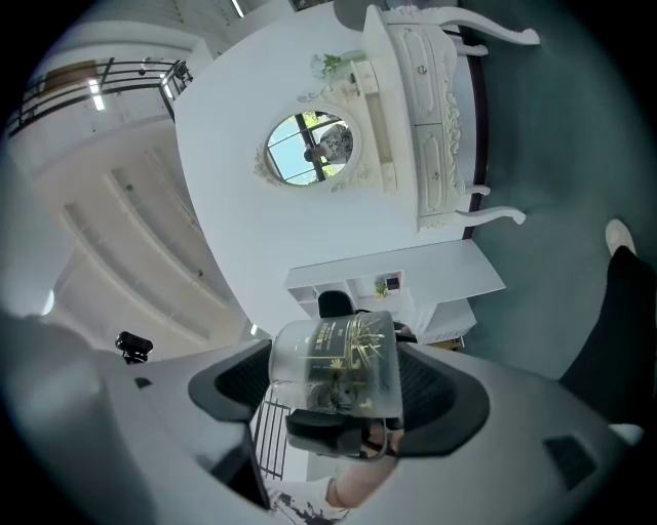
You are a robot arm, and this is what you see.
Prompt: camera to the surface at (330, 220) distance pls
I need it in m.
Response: About 1.220m.

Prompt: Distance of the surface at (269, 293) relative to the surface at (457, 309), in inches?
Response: Best guess: 88.6in.

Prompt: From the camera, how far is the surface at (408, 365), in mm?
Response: Around 80mm.

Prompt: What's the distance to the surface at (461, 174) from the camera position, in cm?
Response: The camera is 49.5cm from the surface at (461, 174).

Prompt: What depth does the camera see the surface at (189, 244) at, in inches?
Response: Approximately 136.1in.

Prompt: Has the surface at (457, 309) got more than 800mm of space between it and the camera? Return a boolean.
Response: true

